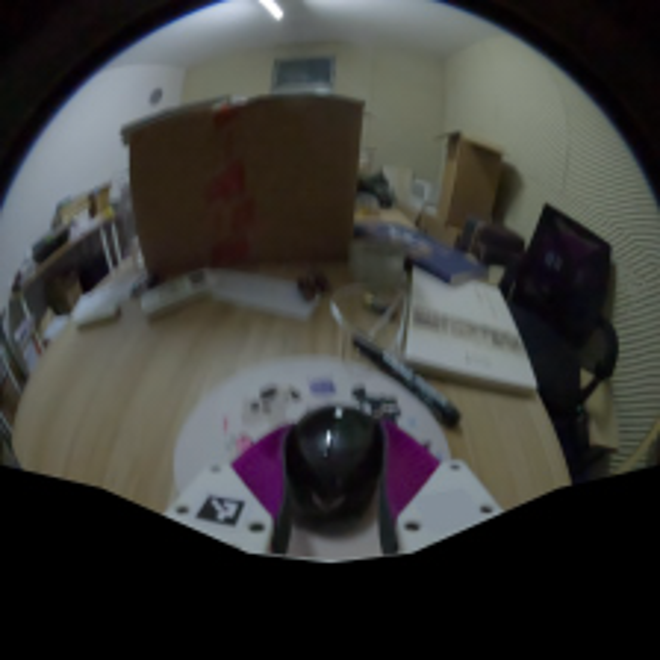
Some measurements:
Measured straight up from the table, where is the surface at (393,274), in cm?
The surface at (393,274) is 2.2 cm above the table.
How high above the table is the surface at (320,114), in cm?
The surface at (320,114) is 27.4 cm above the table.
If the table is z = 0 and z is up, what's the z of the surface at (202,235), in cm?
The surface at (202,235) is 7.2 cm above the table.
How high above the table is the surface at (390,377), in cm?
Relative to the table, the height of the surface at (390,377) is 0.0 cm.
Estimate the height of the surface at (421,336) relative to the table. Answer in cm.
Relative to the table, the height of the surface at (421,336) is 1.6 cm.
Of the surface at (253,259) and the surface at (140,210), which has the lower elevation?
The one that's lower is the surface at (253,259).
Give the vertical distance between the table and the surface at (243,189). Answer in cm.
The surface at (243,189) is 14.7 cm above the table.
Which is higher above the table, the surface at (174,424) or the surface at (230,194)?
The one that's higher is the surface at (230,194).
